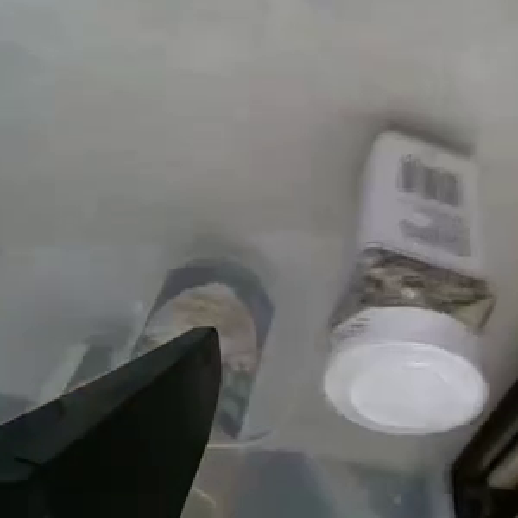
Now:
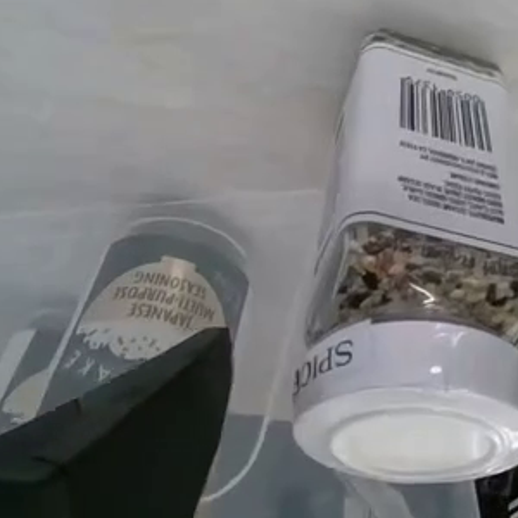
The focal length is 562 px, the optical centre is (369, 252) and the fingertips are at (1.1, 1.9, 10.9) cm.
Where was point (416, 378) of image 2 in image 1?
[408, 338]
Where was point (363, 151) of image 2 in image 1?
[374, 204]
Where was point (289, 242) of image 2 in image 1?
[308, 277]
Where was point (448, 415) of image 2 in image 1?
[430, 367]
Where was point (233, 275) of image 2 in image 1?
[264, 300]
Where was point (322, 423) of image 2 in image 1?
[343, 371]
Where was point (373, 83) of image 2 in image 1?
[382, 161]
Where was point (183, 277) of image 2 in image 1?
[227, 298]
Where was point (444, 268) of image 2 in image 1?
[428, 279]
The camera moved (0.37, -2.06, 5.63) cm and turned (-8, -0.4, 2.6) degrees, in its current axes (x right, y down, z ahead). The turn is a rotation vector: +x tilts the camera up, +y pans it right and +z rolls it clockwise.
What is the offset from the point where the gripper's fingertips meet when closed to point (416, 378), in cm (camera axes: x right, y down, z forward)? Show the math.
Match in image 1: (408, 338)
Lens distortion: small
Corrected for the turn = (408, 338) rotated by (8, 0.4, -2.6) degrees = (414, 257)
Shift in y = 257 − 378 = -121 px
Pixels from centre = 257 − 252 = 5 px
Depth = (focal length × move down − pixels from centre × move ahead) / shift = (562 × (-2.06) − 5 × 5.63) / (-121) = (-1157.72 − 28.15) / (-121) = -1185.87 / (-121) = 9.8 cm
Right of the camera = (x − centre x) × depth / focal length = (416 − 369) × 9.8 / 562 = 0.8 cm
Down from the camera = (y − centre y) × depth / focal length = (378 − 252) × 9.8 / 562 = 2.2 cm
Offset = (right, down, depth) − fingertips = (0.8, 2.2, 9.8) − (1.1, 1.9, 10.9) = (-0.3, 0.3, -1.1) cm
Would closing now pinch that exact spot? yes
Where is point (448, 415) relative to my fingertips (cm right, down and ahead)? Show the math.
Match in image 1: (430, 367)
Lens distortion: small
Corrected for the turn = (430, 367) rotated by (8, 0.4, -2.6) degrees = (436, 284)
Shift in y = 284 − 415 = -131 px
Pixels from centre = 284 − 252 = 32 px
Depth = (focal length × move down − pixels from centre × move ahead) / shift = (562 × (-2.06) − 32 × 5.63) / (-131) = (-1157.72 − 180.16) / (-131) = -1337.88 / (-131) = 10.2 cm
Right of the camera = (x − centre x) × depth / focal length = (448 − 369) × 10.2 / 562 = 1.4 cm
Down from the camera = (y − centre y) × depth / focal length = (415 − 252) × 10.2 / 562 = 3.0 cm
Offset = (right, down, depth) − fingertips = (1.4, 3.0, 10.2) − (1.1, 1.9, 10.9) = (0.3, 1.1, -0.7) cm
Would closing now pinch that exact spot? yes
